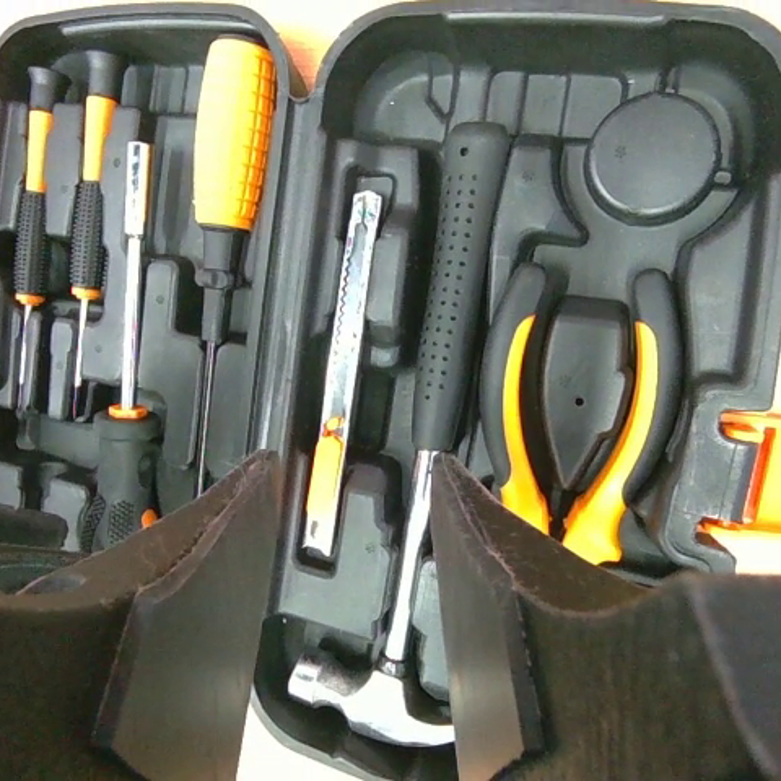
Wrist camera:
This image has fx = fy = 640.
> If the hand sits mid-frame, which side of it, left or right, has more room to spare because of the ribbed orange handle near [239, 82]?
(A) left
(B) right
(B)
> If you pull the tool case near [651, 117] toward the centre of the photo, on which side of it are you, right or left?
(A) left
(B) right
(A)
